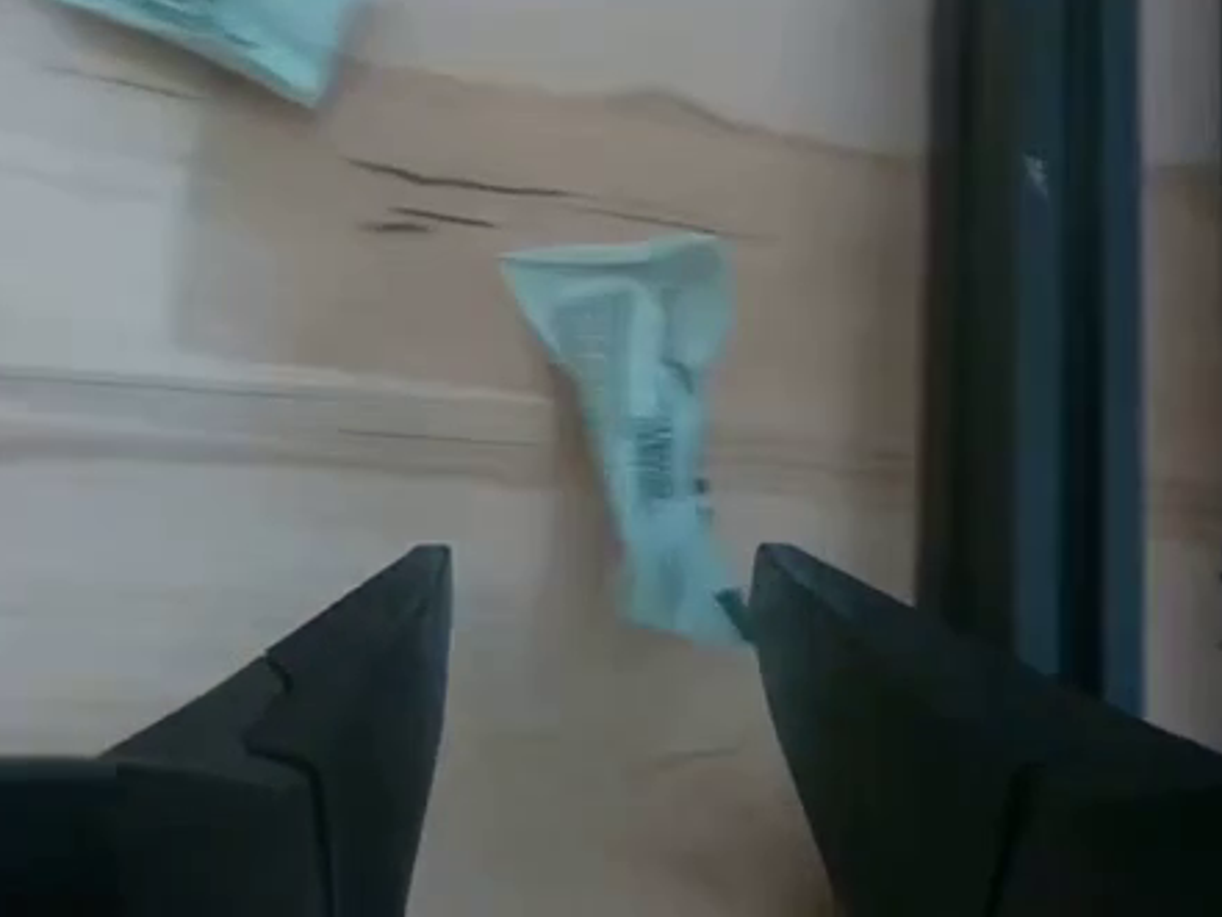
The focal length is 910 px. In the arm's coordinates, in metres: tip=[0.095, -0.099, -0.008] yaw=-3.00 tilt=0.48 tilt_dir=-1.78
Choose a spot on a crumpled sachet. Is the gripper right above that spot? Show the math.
Crumpled sachet: at (641, 425)
Where the gripper would land: (576, 570)
Offset right in the picture: about 0.005 m
Offset up in the picture: about 0.019 m
Picture right, in the arm's axes = (cos(yaw), sin(yaw)) = (cos(-3.00), sin(-3.00)) = (-0.990, -0.141)
Picture up, in the arm's axes = (-sin(yaw), cos(yaw)) = (0.141, -0.990)
Move = offset right * picture right + offset up * picture up = 0.005 * (-0.990, -0.141) + 0.019 * (0.141, -0.990) = (-0.002, -0.020) m
Goal = tip + move = (0.095, -0.099) + (-0.002, -0.020) = (0.093, -0.119) m
Distance to move = sqrt((-0.002)^2 + (-0.020)^2) = 0.02010 m
Lined up (within 0.02 m)? 0.02010 >= 0.02, so no
